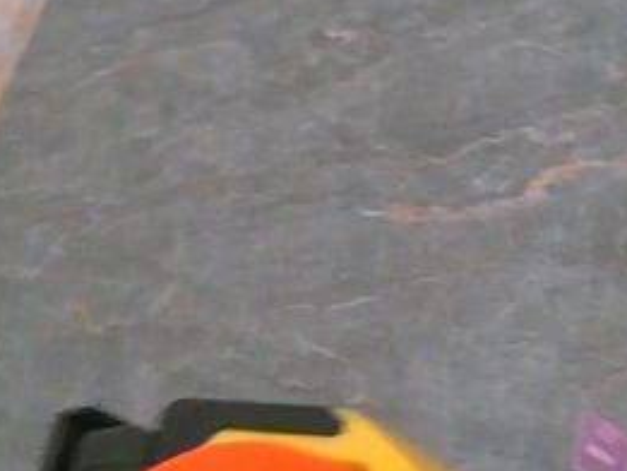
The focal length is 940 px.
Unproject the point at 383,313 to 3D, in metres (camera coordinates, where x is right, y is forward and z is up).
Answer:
(0.037, 0.489, -0.041)

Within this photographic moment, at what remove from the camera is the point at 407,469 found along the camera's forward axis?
0.17 meters

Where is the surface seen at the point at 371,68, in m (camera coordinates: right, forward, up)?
(0.034, 0.549, 0.095)

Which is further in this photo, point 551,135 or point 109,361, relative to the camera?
point 109,361

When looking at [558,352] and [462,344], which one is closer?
[558,352]

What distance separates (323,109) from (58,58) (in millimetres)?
255

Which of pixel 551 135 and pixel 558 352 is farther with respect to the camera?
pixel 551 135

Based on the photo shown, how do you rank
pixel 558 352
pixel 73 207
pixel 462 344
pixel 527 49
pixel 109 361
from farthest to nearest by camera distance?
pixel 73 207
pixel 109 361
pixel 527 49
pixel 462 344
pixel 558 352

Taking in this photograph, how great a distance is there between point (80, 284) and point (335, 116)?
0.676 ft

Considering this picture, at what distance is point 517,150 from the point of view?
1.564 feet

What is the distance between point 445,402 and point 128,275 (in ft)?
0.79

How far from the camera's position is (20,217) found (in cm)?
68.1

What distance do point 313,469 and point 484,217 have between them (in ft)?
1.23

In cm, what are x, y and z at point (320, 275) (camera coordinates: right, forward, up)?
(0.5, 51.9, -2.2)

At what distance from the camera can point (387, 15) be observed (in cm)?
55.5

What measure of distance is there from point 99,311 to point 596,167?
324mm

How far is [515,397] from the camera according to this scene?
0.43 meters

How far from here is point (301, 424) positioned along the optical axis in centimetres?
17.9

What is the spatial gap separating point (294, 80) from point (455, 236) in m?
0.16

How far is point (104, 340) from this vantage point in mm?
595

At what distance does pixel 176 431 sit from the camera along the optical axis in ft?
0.62

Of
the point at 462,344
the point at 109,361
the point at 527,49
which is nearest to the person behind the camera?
the point at 462,344

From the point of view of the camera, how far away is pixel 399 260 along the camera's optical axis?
49.3 centimetres
